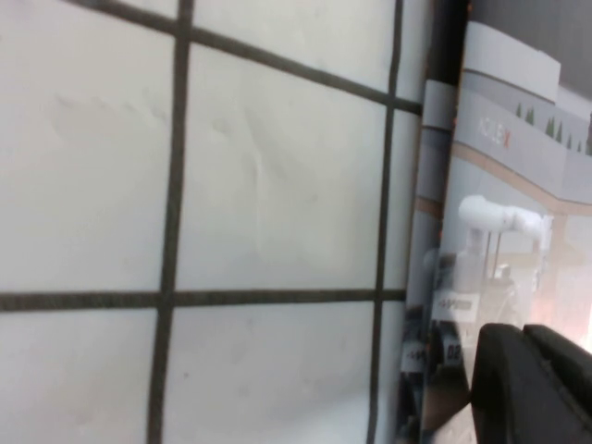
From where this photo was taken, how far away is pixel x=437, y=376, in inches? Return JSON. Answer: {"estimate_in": 4.9}
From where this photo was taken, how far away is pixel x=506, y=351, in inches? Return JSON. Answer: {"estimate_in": 3.9}
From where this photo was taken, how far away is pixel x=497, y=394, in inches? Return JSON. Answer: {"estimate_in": 3.8}
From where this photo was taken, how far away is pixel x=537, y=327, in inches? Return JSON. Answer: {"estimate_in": 4.3}
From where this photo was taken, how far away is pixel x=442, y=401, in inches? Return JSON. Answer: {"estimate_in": 4.9}
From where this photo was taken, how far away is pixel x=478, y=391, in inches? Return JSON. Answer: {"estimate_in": 4.3}
